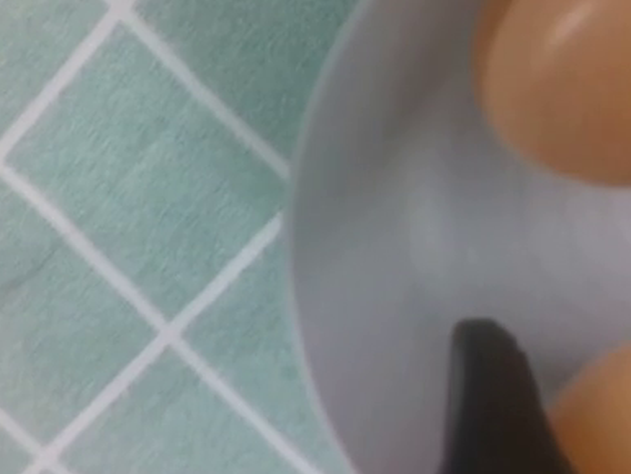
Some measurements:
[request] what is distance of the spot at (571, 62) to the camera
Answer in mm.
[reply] 130 millimetres
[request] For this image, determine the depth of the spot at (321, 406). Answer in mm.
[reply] 145 millimetres
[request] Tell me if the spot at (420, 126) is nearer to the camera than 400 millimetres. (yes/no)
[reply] yes
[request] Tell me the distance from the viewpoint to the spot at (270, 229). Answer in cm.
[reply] 19 centimetres
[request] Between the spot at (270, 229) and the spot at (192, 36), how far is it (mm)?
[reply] 39 millimetres
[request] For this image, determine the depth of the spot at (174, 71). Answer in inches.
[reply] 7 inches
